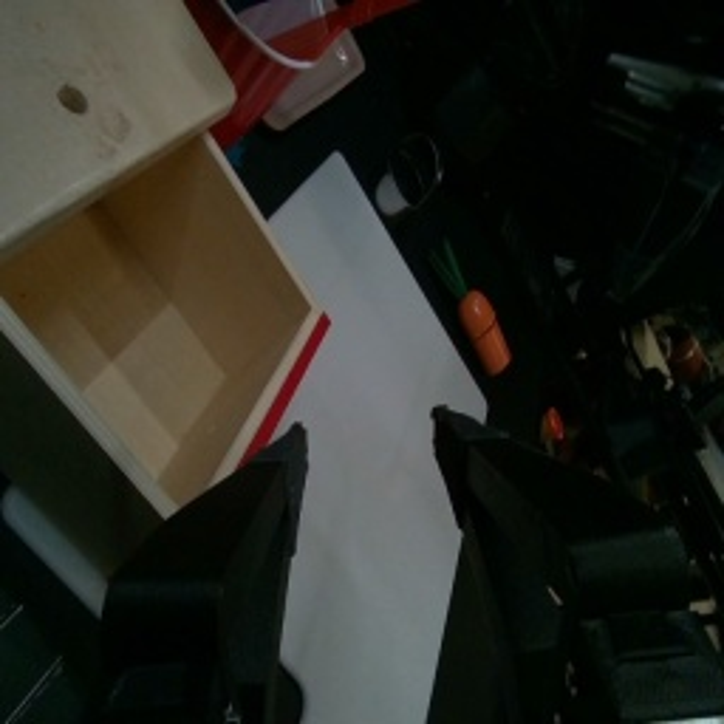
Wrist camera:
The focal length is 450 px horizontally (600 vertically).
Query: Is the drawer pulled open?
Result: Yes, the drawer is pulled open.
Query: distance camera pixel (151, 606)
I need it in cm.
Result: Approximately 6.9 cm
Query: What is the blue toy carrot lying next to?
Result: The carrot is orange, and it's beside a white board.
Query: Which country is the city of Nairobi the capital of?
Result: Kenya
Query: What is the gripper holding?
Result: Nothing; its jaws are empty.
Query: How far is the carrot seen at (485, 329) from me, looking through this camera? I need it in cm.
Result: Approximately 60.0 cm
